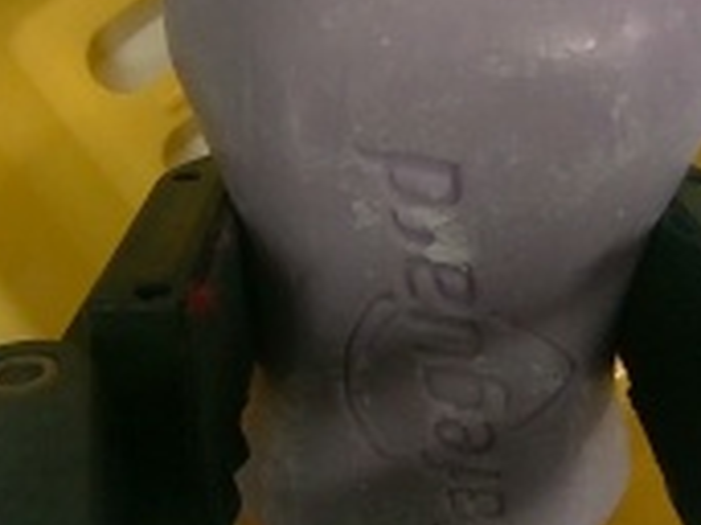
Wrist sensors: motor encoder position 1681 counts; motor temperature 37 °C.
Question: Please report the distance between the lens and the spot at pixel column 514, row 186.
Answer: 0.068 meters

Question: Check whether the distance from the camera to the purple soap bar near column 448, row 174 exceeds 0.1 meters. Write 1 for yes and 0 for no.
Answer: 0

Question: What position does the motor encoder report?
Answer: The motor encoder reports a position of 1681 counts.

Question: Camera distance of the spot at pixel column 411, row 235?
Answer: 0.071 meters

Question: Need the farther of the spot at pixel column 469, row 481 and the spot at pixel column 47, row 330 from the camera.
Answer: the spot at pixel column 47, row 330

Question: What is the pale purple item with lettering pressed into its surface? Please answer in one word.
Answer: Soap

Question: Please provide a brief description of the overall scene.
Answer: A pale purple bar of soap with an engraved brand name and outline is positioned between the dark jaws of a gripper. Behind it is a yellow surface with rounded openings. The image is somewhat blurry, and parts of the scene are in shadow.

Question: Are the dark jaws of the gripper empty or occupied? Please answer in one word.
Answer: Occupied

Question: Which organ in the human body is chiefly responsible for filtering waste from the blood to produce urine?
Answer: The kidneys filter waste from the blood to produce urine.

